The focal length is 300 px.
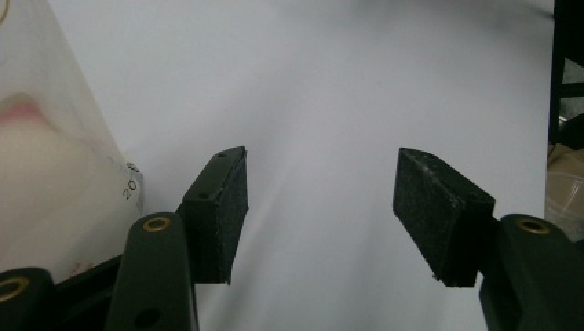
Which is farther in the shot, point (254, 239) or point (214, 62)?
point (214, 62)

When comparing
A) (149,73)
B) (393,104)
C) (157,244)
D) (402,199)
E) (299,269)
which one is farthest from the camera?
(393,104)

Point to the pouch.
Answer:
(48,171)

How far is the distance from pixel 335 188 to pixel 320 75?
0.084 metres

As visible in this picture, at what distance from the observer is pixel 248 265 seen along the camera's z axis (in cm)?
15.3

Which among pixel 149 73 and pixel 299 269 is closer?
pixel 299 269

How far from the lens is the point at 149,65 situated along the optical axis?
186mm

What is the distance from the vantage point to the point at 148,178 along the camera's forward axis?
160 mm

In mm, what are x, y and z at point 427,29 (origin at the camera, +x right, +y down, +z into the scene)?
(115, -114, 249)

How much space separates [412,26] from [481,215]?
224mm

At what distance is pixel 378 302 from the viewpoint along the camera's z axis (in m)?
0.158

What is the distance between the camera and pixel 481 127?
22.0 cm

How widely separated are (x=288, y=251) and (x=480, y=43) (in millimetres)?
244

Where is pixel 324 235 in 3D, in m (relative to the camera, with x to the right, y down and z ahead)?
(0.019, 0.039, 0.166)

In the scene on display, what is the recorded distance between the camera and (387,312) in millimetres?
156

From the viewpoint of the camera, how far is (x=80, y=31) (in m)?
0.186

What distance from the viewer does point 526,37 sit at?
0.270 metres

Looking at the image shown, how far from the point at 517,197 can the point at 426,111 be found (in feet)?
0.278
